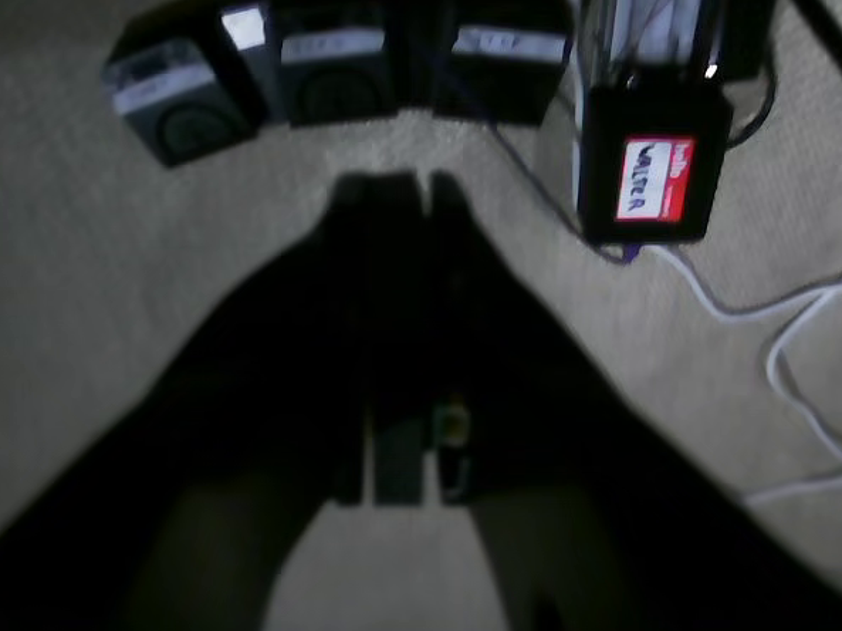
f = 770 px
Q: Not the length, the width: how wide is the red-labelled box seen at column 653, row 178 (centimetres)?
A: around 10.2 cm
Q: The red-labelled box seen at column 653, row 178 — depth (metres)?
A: around 0.590 m
